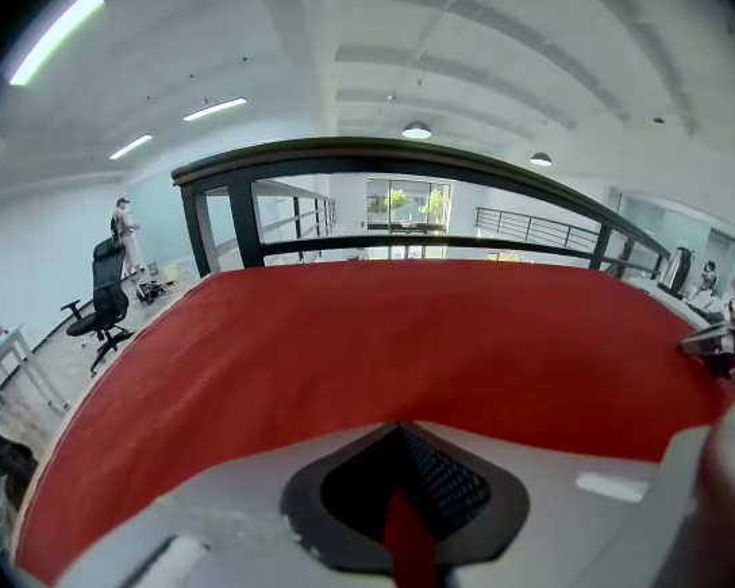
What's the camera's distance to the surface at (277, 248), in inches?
20.4

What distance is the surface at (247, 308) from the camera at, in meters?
0.249

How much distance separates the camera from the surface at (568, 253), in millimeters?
612

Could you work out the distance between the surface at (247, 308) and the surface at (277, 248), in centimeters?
31.3

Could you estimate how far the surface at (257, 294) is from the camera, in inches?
11.4

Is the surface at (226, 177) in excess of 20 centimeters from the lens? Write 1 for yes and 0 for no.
1

